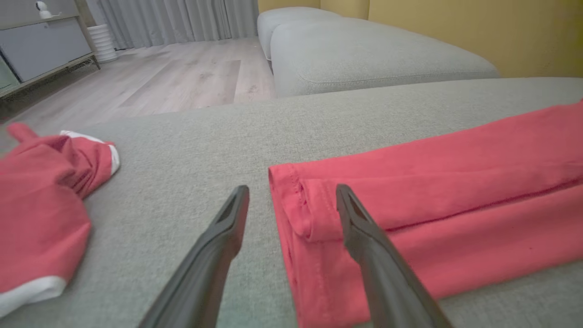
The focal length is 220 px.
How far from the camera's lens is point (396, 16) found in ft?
3.483

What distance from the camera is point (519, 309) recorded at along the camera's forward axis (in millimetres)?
105

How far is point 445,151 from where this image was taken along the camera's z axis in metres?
0.178

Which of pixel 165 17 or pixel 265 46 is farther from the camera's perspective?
pixel 165 17

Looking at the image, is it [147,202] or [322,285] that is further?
[147,202]

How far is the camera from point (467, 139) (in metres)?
0.187

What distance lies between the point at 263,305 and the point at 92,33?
3.298 m

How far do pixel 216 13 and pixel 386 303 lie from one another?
3.712 m

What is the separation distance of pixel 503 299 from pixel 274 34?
4.616ft

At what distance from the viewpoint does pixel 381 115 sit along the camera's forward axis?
0.253m

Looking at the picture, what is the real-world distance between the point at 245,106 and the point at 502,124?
290 millimetres

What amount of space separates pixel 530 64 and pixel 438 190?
718 mm

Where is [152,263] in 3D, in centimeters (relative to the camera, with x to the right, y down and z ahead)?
(-8.5, 5.4, 13.4)

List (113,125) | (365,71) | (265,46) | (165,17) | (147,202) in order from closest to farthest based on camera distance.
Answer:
(147,202) → (113,125) → (365,71) → (265,46) → (165,17)

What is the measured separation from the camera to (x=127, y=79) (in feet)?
5.941

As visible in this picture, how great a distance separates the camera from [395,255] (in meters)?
0.069

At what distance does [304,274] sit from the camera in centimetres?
11.1

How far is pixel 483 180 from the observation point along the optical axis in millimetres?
139

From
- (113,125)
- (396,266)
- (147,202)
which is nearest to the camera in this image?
(396,266)

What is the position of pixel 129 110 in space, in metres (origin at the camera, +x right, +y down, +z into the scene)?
(-0.966, -0.385, 1.298)

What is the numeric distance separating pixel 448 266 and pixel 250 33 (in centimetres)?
364.3

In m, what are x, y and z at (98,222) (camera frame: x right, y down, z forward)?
(-0.144, 0.036, 0.161)

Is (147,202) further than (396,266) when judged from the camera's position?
Yes
